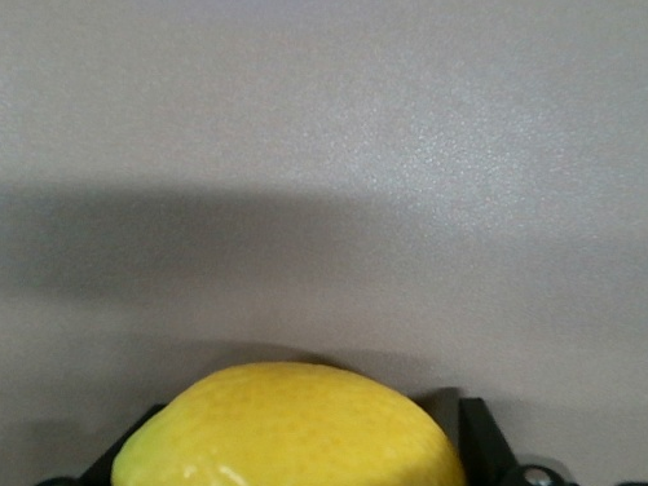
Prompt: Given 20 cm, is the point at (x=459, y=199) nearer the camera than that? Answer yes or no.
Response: Yes.

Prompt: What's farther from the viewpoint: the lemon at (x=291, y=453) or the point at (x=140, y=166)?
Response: The point at (x=140, y=166).

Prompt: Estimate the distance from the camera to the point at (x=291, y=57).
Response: 13.7 cm.

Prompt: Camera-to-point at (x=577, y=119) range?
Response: 14.0 cm.

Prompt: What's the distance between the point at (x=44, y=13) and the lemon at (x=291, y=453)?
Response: 12.9 cm.

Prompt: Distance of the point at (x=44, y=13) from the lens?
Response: 13.5 cm.

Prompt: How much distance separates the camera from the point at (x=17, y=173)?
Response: 14.0 cm.

